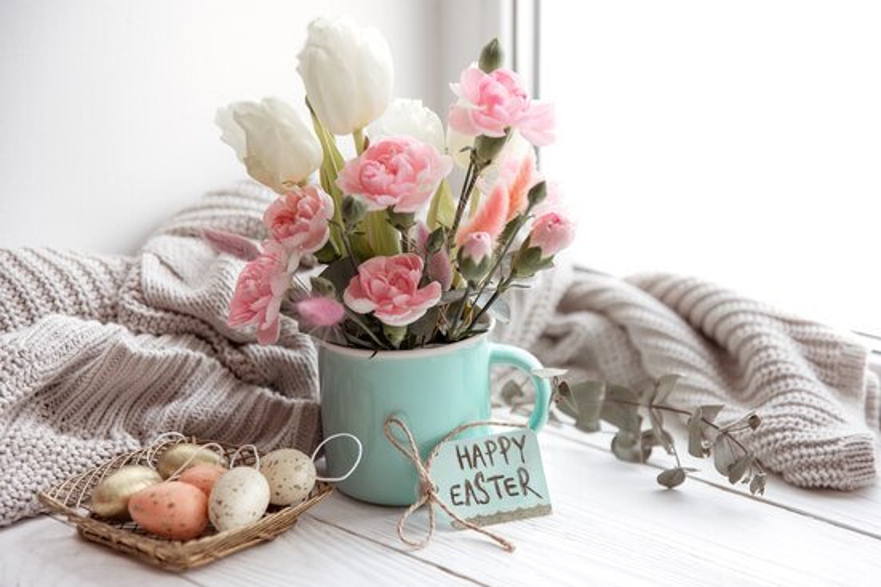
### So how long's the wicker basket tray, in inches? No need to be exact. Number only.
5

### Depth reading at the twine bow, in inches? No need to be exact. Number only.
32

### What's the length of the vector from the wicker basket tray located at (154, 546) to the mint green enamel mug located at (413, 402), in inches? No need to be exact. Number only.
6

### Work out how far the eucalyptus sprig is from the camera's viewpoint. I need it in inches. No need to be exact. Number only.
37

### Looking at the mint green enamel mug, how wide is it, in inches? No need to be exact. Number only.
3

